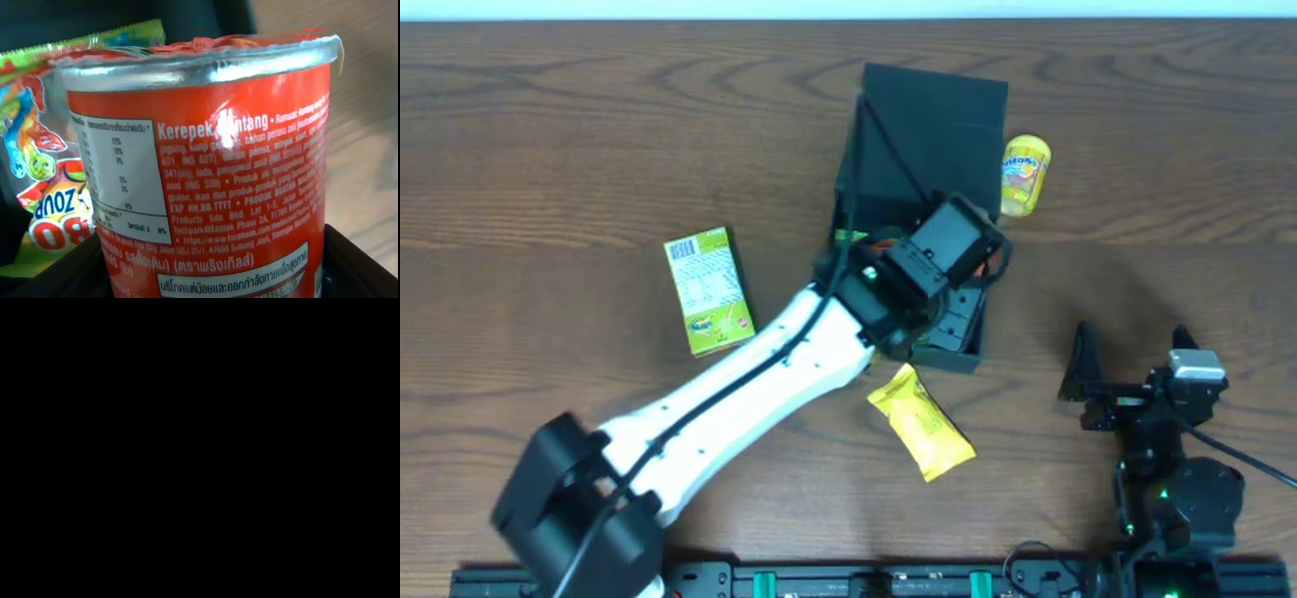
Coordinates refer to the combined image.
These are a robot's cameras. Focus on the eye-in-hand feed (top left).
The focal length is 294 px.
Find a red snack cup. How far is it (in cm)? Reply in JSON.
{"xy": [206, 145], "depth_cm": 5.3}
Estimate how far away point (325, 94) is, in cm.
6.5
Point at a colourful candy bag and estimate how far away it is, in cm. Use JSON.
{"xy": [21, 149], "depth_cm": 18.5}
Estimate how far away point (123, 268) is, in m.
0.07
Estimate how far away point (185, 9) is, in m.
0.23
